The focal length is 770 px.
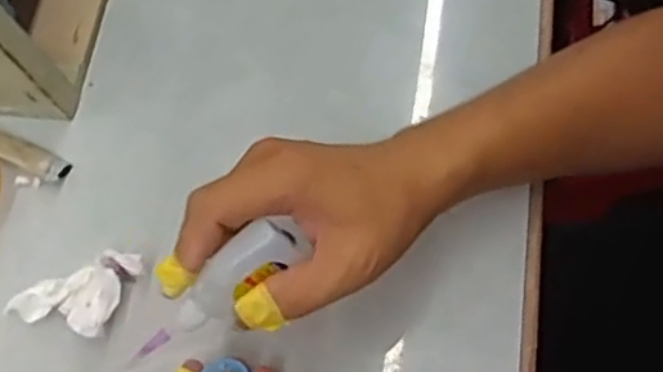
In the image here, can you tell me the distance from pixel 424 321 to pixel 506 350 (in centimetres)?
5.2

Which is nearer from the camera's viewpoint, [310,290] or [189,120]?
[310,290]

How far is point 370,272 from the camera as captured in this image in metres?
0.368

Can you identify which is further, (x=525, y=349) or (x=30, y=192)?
(x=30, y=192)

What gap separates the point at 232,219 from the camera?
0.356 meters

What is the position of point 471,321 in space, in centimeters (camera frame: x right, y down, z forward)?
(8.4, 8.1, 46.1)

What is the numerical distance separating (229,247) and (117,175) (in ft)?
0.636

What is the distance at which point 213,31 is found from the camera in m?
0.548

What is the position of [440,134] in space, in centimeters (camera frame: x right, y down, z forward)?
(5.9, -2.8, 41.5)

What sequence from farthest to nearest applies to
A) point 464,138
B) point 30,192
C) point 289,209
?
point 30,192
point 464,138
point 289,209

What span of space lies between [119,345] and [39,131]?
16.2 cm

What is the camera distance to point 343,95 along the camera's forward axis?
533 mm

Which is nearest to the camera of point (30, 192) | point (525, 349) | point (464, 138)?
point (464, 138)

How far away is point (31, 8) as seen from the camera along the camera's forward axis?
1.864 feet

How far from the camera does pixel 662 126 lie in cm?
43.2

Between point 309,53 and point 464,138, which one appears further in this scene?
point 309,53

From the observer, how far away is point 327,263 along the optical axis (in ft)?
1.197

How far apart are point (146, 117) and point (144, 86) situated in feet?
0.075

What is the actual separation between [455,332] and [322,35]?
0.224 meters

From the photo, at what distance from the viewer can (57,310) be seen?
48.2cm

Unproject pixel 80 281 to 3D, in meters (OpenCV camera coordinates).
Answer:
(-0.153, 0.058, 0.476)

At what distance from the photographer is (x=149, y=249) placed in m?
0.510

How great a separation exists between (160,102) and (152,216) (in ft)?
0.266
